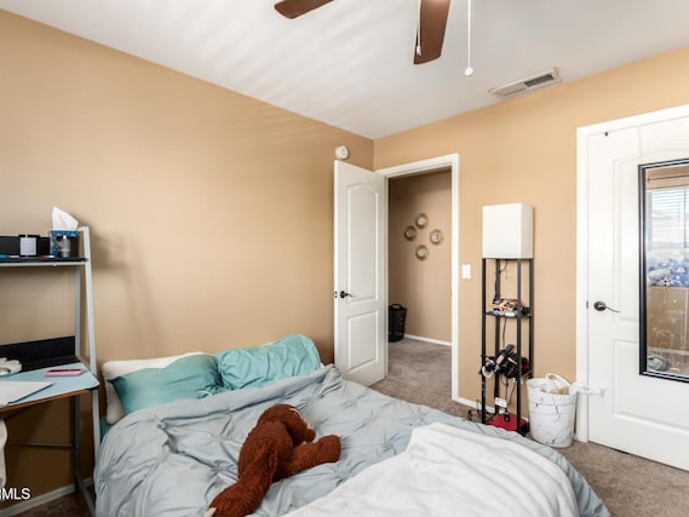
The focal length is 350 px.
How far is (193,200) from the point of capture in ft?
8.04

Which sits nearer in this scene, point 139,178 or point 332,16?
point 332,16

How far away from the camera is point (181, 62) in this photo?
89.1 inches

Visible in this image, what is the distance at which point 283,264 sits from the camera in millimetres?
3029

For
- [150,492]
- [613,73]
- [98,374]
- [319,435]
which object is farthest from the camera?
[613,73]

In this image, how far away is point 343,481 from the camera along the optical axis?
4.48 feet

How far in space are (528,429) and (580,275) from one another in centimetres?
122

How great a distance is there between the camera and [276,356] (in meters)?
2.40

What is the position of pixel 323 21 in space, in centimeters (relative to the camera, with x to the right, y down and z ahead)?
(-11, -127, 188)

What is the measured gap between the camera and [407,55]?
2212 millimetres

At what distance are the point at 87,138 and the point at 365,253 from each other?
2336 mm

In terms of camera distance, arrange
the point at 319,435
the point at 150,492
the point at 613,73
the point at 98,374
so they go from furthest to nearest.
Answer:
1. the point at 613,73
2. the point at 98,374
3. the point at 319,435
4. the point at 150,492

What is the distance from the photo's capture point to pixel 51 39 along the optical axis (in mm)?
1889

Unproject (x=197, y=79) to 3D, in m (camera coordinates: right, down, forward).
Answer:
(-1.04, -1.27, 2.46)

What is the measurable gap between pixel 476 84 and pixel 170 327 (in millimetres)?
2801

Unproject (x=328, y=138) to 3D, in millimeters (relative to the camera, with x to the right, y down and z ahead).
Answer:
(-158, -1160, 3397)

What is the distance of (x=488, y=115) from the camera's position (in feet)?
9.96

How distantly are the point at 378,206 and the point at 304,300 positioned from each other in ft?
4.11

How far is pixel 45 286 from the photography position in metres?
1.88

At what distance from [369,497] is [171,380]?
4.33 feet

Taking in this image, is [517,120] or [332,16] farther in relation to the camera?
[517,120]

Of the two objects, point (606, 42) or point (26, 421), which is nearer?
point (26, 421)

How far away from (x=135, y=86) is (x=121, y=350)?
1.66 m
